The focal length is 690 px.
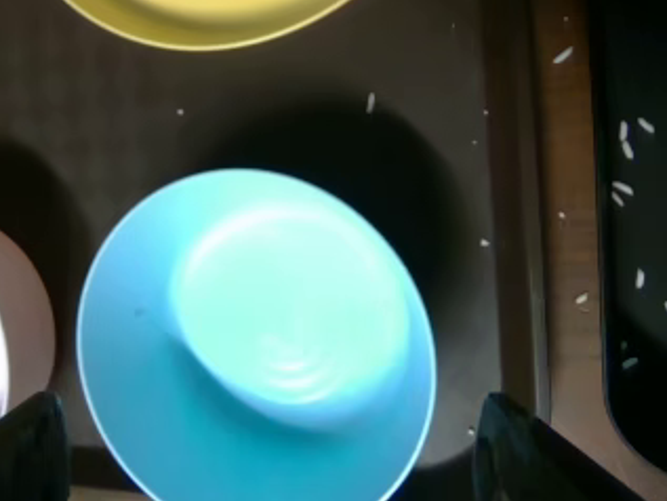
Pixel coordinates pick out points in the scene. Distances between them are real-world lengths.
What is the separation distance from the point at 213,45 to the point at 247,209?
0.060 meters

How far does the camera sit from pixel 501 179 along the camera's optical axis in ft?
0.772

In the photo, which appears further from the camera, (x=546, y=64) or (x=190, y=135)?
(x=190, y=135)

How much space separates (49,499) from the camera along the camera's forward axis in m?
0.089

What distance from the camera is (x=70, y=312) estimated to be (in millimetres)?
282

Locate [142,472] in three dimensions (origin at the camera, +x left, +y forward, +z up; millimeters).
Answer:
(65, 229, -74)

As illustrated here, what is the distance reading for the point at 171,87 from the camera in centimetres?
25.9

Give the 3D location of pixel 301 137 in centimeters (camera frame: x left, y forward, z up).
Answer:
(1.2, 24.9, 4.1)

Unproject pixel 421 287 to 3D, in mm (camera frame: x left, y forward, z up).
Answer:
(-30, 246, -13)

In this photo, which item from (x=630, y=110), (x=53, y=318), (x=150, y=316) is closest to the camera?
(x=630, y=110)

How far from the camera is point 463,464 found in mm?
251

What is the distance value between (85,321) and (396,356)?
0.353 feet

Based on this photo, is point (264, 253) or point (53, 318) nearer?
point (264, 253)

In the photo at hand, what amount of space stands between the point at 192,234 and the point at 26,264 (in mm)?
79

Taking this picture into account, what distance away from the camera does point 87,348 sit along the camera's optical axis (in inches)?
8.93

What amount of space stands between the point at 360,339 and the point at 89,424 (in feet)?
0.414

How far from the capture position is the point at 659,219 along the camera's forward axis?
22.7 cm

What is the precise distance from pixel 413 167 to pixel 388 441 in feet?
0.302

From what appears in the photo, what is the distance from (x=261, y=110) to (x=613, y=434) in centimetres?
16.4

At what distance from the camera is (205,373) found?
0.269m

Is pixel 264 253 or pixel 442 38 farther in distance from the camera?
pixel 264 253

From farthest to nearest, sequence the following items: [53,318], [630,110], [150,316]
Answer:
[53,318], [150,316], [630,110]

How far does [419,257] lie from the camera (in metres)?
0.245
